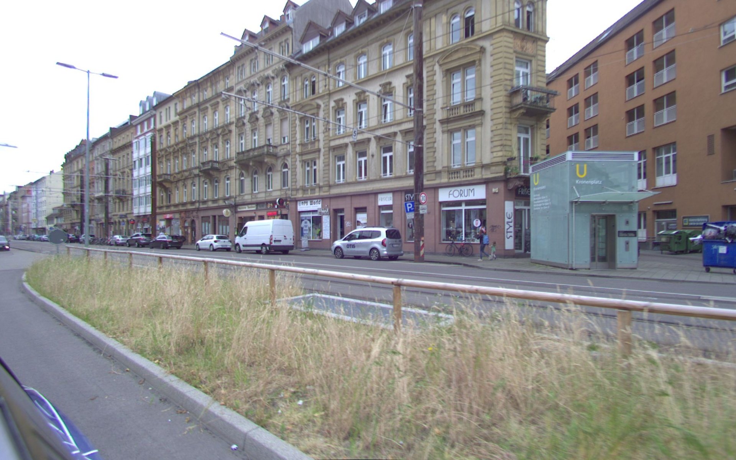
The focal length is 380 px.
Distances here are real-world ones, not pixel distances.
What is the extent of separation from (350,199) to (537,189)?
1380cm

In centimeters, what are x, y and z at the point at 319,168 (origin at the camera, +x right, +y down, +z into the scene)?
(-338, -466, 3039)

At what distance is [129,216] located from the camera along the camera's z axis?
6168cm

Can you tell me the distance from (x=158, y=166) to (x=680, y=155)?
187ft

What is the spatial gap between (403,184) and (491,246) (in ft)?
24.5

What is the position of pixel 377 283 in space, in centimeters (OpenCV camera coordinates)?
(42, 149, 1077)

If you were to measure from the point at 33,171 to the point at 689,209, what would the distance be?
179ft

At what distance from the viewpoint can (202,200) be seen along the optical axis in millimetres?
44275

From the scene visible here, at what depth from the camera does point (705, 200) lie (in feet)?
77.4

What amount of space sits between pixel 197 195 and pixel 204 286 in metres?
40.3

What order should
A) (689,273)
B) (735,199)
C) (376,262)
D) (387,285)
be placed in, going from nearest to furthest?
(387,285), (689,273), (376,262), (735,199)

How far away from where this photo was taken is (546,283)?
1050 centimetres

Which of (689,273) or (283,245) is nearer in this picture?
(689,273)

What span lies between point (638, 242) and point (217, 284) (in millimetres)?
15363

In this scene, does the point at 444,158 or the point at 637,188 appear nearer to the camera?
the point at 637,188

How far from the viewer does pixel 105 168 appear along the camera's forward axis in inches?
2776

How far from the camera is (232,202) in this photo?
38.8 metres

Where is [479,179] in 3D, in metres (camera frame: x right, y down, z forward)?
(6.46, -2.62, 21.04)

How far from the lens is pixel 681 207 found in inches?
997

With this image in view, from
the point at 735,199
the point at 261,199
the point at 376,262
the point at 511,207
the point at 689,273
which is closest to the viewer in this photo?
the point at 689,273

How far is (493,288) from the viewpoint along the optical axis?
9.60 meters

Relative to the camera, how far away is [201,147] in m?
44.4

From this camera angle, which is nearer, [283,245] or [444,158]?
[444,158]
